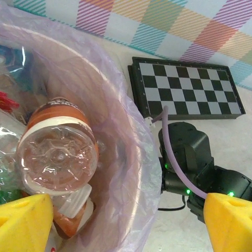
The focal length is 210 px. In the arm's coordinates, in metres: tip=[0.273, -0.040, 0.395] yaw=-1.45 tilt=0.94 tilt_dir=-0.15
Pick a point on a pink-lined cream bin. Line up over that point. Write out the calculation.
Pink-lined cream bin: at (137, 158)
Going straight down, the gripper lands at: (63, 219)
Gap right in the image: about 0.034 m
Gap up in the image: about 0.043 m
Image right, in the arm's axes = (cos(yaw), sin(yaw)) = (cos(-1.45), sin(-1.45)) = (0.121, -0.993)
Image up, in the arm's axes = (-sin(yaw), cos(yaw)) = (0.993, 0.121)
Move = gap right * image right + gap up * image up = 0.034 * (0.121, -0.993) + 0.043 * (0.993, 0.121) = (0.047, -0.029) m
New position = tip + move = (0.273, -0.040) + (0.047, -0.029) = (0.320, -0.069) m
Length of the move = sqrt(0.047^2 + (-0.029)^2) = 0.055 m
Already lined up (within 0.02 m)? 0.055 >= 0.02, so no
